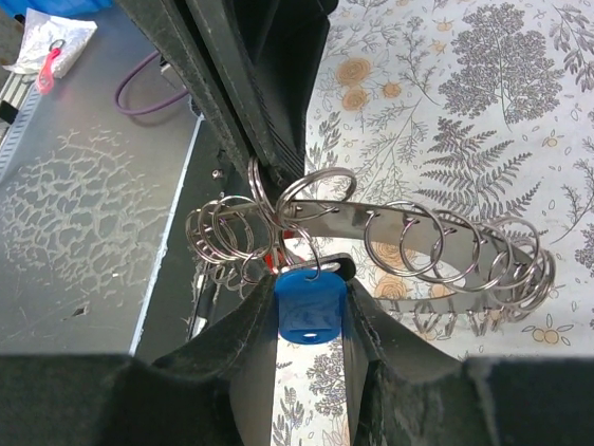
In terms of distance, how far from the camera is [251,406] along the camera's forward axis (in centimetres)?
7.8

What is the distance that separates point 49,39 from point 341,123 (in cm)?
61.1

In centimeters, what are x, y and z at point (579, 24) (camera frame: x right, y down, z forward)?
(26.4, -18.5, 37.6)

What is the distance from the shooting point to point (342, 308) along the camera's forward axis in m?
0.135

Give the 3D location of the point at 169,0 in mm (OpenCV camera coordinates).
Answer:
(-33, -58, 109)

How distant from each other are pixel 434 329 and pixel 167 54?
274mm

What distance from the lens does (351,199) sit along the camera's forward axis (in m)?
0.388

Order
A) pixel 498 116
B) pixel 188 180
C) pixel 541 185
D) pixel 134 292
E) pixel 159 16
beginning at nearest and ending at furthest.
pixel 159 16
pixel 541 185
pixel 498 116
pixel 134 292
pixel 188 180

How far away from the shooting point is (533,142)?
345mm

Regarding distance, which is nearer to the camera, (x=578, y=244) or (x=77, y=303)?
(x=578, y=244)

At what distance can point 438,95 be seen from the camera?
0.402 meters

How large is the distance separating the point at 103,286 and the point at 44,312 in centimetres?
8.2

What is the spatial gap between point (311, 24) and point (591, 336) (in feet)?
0.900

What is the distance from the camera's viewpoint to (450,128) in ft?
1.249

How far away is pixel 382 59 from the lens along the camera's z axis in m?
0.449

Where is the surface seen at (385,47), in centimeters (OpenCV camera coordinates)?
(9.7, -19.3, 45.5)

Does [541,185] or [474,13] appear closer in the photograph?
[541,185]

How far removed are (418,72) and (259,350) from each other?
0.402 metres

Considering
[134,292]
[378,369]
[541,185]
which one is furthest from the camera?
[134,292]

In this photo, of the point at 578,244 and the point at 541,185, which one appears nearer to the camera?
the point at 578,244

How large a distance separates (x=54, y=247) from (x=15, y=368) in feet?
1.815

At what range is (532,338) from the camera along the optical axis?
284 millimetres

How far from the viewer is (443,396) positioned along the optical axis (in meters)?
0.041
